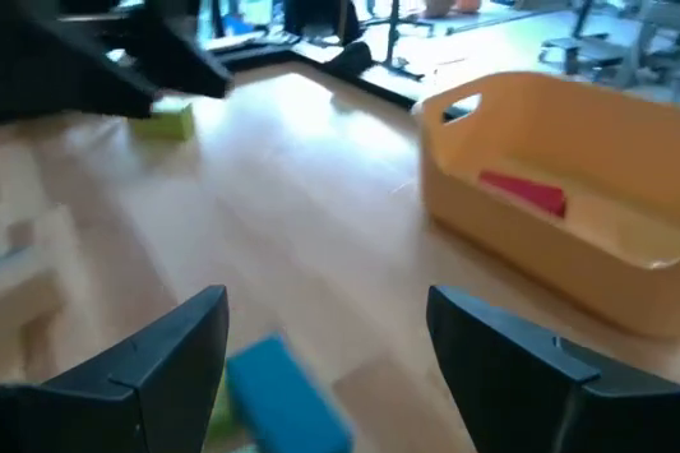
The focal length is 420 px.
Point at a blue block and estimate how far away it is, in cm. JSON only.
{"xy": [295, 425], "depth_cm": 16.5}
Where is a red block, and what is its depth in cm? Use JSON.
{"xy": [545, 195], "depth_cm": 30.3}
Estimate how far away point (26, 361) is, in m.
0.22
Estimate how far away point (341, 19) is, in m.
2.53
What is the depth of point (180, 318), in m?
0.08
